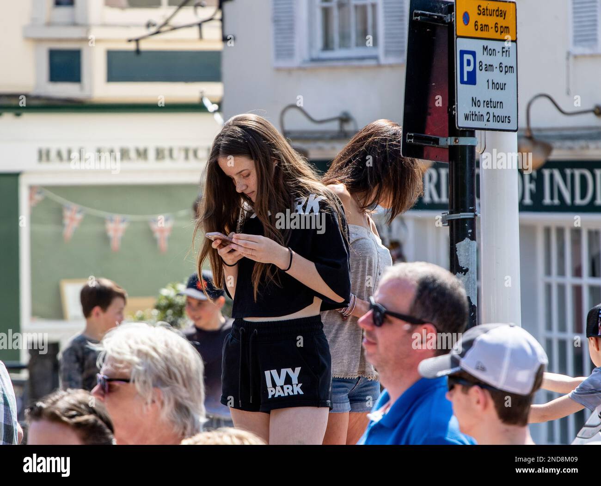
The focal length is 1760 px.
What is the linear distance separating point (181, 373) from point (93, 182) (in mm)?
22166

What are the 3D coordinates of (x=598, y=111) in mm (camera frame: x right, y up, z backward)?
(3033, 1341, -17953)

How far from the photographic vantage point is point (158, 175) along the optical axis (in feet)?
90.5

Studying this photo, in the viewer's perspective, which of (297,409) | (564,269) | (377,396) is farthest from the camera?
(564,269)

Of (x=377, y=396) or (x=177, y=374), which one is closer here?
(x=177, y=374)

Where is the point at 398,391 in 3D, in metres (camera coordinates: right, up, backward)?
(0.30, -0.45, -5.37)

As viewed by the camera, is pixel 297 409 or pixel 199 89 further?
pixel 199 89

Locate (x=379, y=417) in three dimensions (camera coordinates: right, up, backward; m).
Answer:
(0.24, -0.54, -5.48)

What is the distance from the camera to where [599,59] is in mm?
18000

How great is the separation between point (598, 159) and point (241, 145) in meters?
11.8

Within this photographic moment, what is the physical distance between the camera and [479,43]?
269 inches

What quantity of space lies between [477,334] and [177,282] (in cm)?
2199

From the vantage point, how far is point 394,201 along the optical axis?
25.2ft

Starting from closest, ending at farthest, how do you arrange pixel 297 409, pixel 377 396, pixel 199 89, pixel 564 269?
pixel 297 409 < pixel 377 396 < pixel 564 269 < pixel 199 89

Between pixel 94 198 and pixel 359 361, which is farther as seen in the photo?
pixel 94 198

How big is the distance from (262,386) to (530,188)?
41.1ft

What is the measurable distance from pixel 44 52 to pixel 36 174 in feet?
6.12

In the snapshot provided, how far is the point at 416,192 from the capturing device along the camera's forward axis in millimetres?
7812

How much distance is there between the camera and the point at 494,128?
6.84 meters

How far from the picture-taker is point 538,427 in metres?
18.9

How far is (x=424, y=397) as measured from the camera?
522 centimetres

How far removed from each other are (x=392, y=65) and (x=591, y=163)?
3.29m

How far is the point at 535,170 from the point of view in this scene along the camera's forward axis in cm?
1858
